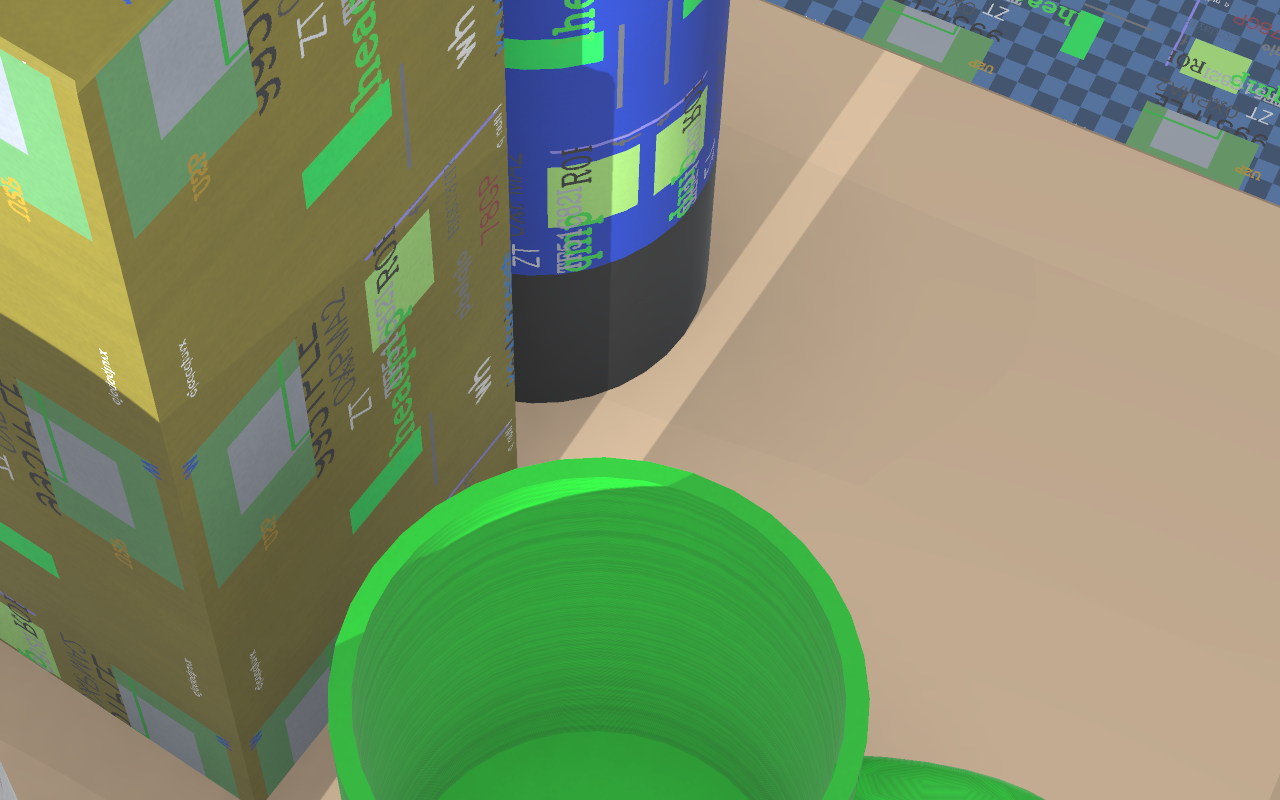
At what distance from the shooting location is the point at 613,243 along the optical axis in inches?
17.13

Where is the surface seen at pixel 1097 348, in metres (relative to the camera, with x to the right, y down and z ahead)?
(0.080, -0.009, 0.481)

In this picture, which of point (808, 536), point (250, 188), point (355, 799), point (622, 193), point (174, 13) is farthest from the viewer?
point (808, 536)

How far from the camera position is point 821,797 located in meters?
0.383

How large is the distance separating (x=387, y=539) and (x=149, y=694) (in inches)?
1.70

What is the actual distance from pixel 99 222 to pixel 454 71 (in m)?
0.071

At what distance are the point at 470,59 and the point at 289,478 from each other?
6.3 centimetres

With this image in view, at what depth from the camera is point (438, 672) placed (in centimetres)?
39.5

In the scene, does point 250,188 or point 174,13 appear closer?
point 174,13

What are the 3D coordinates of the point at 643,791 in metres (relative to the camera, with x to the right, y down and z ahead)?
(0.001, 0.061, 0.432)

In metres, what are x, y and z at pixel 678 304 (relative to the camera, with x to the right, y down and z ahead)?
(0.007, -0.016, 0.468)

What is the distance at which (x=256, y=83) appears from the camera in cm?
30.5

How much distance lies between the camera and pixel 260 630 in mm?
393

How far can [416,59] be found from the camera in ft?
1.113

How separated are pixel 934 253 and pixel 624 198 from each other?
85 mm

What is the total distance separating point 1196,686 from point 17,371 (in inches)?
8.03

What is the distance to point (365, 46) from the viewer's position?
325mm

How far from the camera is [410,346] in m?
0.387

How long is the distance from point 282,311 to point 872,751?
144 millimetres

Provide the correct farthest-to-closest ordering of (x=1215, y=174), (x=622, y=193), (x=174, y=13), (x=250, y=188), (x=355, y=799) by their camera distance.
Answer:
(x=1215, y=174), (x=622, y=193), (x=355, y=799), (x=250, y=188), (x=174, y=13)

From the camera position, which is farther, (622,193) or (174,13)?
(622,193)

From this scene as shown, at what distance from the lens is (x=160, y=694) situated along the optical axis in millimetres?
415

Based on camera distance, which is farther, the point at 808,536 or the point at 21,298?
the point at 808,536
